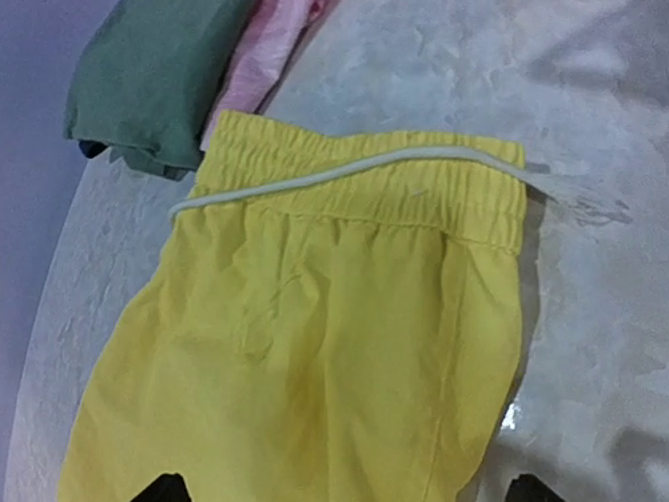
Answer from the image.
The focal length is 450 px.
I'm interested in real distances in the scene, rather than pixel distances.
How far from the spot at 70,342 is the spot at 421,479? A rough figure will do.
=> About 0.42 meters.
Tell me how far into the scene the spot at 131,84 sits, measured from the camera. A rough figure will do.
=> About 0.34 meters.
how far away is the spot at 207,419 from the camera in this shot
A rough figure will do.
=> About 0.22 meters.
